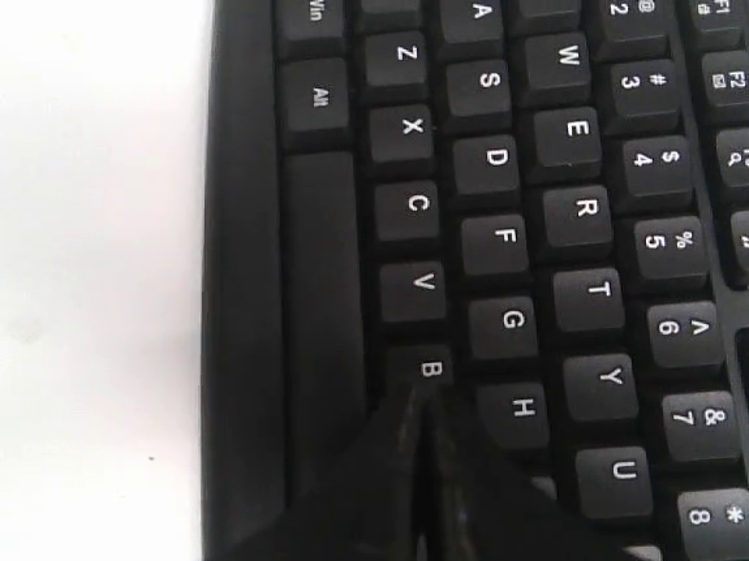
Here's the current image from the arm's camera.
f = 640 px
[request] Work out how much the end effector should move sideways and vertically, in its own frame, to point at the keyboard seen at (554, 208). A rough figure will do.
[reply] Right 0.03 meters; up 0.04 meters.
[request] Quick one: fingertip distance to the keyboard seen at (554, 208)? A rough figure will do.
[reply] Approximately 0.06 meters.
